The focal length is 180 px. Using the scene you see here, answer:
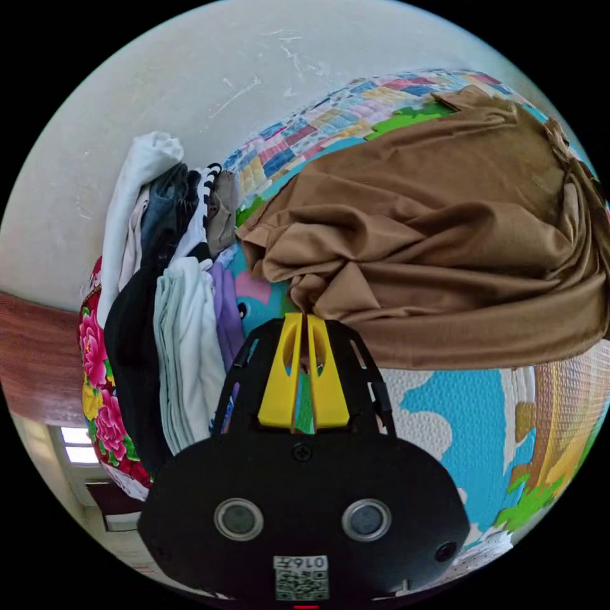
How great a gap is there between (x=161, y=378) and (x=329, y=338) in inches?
6.05

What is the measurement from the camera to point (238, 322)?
24.3 cm

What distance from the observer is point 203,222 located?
0.793ft

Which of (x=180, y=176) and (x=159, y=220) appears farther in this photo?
(x=180, y=176)

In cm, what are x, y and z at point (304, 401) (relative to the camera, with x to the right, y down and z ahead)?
(-0.3, 10.7, 19.5)

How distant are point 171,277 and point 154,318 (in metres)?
0.058

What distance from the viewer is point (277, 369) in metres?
0.080

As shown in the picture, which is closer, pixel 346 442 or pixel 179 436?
pixel 346 442

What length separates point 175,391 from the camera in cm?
12.7

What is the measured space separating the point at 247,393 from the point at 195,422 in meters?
0.112

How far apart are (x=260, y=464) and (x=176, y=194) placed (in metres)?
0.359

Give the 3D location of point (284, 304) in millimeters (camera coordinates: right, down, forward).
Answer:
(-29, -7, 229)

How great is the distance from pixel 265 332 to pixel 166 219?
26.5 centimetres

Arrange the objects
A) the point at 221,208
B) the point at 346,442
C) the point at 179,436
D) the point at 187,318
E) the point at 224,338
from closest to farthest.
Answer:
the point at 346,442, the point at 179,436, the point at 187,318, the point at 224,338, the point at 221,208

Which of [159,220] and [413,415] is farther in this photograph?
[159,220]

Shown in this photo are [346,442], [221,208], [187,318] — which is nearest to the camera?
[346,442]

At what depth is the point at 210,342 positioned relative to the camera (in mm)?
181

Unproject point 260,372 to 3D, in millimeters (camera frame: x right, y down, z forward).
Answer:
(-22, 28, 78)

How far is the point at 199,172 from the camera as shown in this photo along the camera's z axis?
0.943 feet

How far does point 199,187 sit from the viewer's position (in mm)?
263

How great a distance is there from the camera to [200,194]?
255mm

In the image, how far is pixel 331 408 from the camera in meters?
0.064

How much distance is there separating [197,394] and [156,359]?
0.050m
